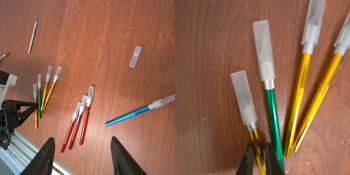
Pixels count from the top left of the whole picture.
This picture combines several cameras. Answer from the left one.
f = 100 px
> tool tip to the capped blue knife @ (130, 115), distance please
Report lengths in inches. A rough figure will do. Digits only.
6
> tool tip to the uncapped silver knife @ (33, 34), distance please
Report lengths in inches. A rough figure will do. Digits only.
16
